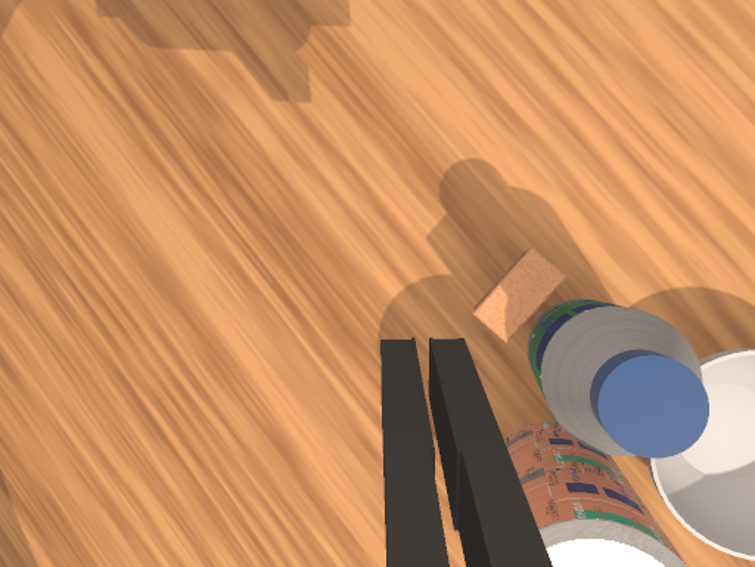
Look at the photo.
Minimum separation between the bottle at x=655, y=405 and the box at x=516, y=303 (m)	0.009
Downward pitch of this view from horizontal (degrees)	79
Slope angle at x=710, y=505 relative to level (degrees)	52
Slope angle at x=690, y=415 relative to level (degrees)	0
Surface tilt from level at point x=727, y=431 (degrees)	0
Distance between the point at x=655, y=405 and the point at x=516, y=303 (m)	0.080
